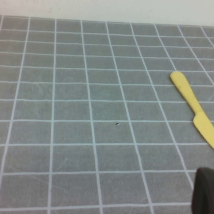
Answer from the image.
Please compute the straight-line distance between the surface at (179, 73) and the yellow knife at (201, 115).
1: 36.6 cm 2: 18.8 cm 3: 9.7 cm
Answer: 3
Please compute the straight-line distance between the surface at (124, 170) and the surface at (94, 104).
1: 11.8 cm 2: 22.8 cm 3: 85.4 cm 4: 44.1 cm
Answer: 1
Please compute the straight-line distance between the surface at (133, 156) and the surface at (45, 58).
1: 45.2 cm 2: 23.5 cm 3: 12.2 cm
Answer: 2
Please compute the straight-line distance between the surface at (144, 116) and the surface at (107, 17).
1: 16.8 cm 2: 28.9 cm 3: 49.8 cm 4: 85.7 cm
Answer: 2
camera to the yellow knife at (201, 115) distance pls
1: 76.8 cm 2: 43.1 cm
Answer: 2
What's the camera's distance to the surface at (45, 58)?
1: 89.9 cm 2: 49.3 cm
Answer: 2
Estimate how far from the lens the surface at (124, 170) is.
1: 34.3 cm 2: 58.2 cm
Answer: 1
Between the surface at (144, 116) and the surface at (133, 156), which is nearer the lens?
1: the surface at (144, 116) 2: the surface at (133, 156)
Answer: 2
